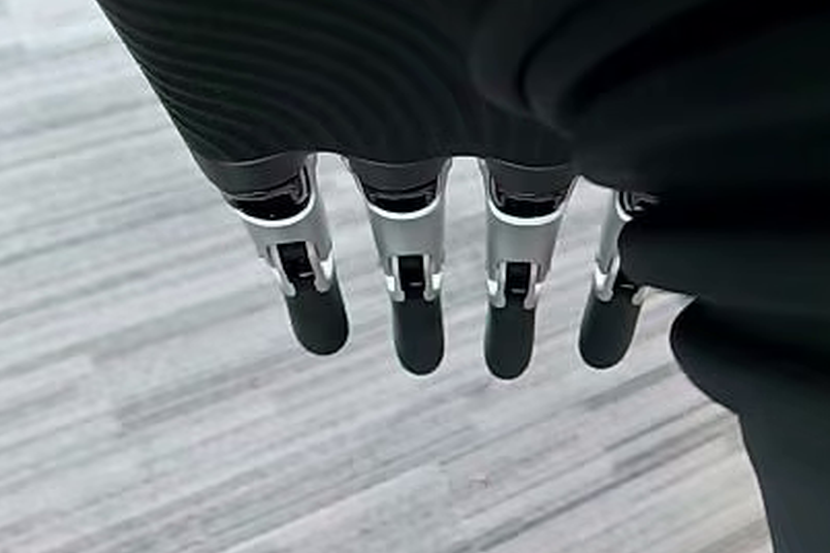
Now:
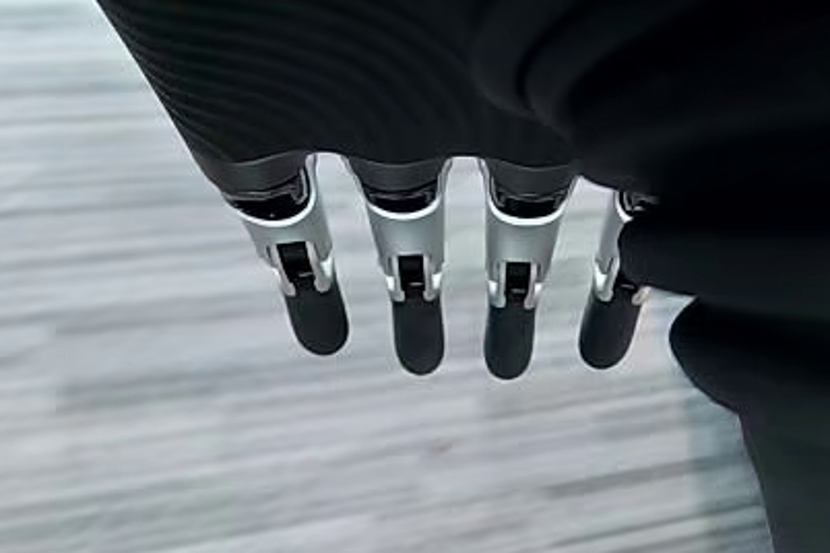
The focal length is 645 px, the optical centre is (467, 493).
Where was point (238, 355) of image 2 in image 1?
[277, 343]
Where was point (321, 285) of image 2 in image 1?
on the gripper
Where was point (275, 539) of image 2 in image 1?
[360, 502]
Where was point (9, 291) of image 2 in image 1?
[43, 329]
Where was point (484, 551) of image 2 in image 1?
[550, 471]
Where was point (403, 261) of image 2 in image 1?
on the gripper
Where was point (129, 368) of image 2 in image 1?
[178, 376]
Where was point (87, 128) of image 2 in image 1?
[74, 160]
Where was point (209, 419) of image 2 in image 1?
[268, 407]
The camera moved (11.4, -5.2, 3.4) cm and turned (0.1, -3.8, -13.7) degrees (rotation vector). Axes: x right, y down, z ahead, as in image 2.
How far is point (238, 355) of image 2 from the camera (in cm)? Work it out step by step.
In image 1: (277, 343)
Lens distortion: small
Corrected for the turn = (277, 343) rotated by (-0.1, 3.8, 13.7) degrees = (362, 311)
Shift in x = 362 - 238 = 124 px
Pixels from centre = 362 - 467 = -105 px
Depth = (focal length · move right - pixels from centre · move ahead) / shift = (645 · 11.4 - (-105) · 3.4) / 124 = (7353 - (-357)) / 124 = 7710 / 124 = 62.2 cm
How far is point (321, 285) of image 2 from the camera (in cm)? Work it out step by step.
In image 1: it moves with the camera, so can't triangulate
Depth by eye ≈ 16.0 cm
